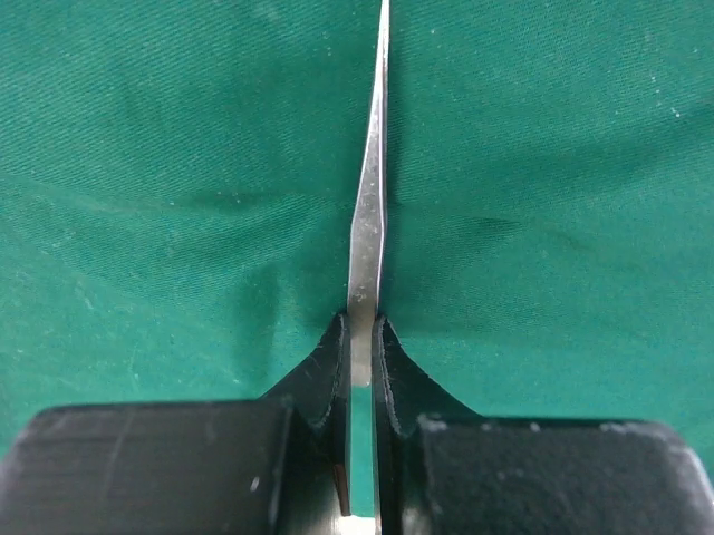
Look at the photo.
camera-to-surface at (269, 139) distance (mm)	102
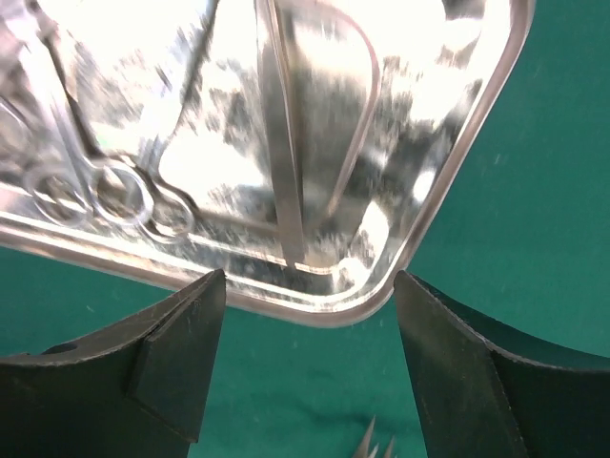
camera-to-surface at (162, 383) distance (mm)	88
